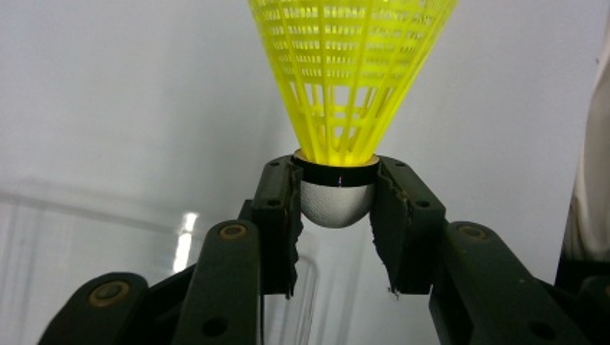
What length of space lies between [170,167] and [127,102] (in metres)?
0.062

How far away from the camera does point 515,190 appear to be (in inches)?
9.53

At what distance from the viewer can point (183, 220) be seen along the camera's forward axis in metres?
0.248

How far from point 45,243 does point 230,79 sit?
200mm

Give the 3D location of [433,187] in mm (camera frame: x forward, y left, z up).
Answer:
(243, -100, -12)

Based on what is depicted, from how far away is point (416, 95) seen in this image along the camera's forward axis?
0.243 meters

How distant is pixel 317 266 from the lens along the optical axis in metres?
0.246

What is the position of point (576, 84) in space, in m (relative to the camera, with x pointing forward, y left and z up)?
(0.240, -0.210, 0.069)

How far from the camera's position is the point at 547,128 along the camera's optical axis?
0.791ft

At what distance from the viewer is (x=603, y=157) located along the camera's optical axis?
0.831 feet

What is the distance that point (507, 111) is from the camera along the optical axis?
24.2 cm

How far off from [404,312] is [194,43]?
10.61 inches

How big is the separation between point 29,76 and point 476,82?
354 millimetres

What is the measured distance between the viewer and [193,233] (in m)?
0.248
